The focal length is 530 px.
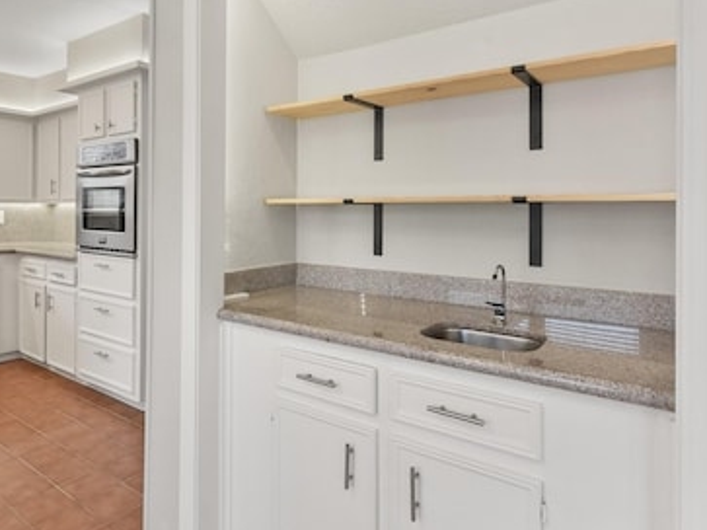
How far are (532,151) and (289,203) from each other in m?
1.05

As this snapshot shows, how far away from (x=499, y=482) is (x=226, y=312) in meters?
0.97

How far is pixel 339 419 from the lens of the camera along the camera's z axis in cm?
168

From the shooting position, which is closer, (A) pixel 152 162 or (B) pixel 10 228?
(A) pixel 152 162

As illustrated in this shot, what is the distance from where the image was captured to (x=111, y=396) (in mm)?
3556

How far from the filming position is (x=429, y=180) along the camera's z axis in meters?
2.35

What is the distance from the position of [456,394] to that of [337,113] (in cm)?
151

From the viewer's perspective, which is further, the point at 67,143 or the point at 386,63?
the point at 67,143

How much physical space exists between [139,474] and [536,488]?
1.96 metres

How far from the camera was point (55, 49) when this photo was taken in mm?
3767

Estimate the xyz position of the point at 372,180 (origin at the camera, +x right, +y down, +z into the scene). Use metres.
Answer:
(0.08, -0.40, 2.47)

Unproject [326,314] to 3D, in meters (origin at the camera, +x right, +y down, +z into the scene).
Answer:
(-0.11, 0.17, 1.91)

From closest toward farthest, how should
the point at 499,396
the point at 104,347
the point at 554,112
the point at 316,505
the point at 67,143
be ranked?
1. the point at 499,396
2. the point at 316,505
3. the point at 554,112
4. the point at 104,347
5. the point at 67,143

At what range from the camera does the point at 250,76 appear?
234 centimetres

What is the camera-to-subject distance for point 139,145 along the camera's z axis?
3.19 meters

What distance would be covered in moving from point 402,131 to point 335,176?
39 centimetres

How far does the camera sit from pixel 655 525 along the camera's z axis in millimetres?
1272

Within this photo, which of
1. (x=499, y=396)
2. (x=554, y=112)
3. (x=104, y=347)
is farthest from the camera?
(x=104, y=347)

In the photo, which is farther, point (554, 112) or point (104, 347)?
point (104, 347)

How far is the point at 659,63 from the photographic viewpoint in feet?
6.02

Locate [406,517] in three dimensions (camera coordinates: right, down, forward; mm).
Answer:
(129, 684, 1592)

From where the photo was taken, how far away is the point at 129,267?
3.30 m

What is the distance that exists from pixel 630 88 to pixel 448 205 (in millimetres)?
757
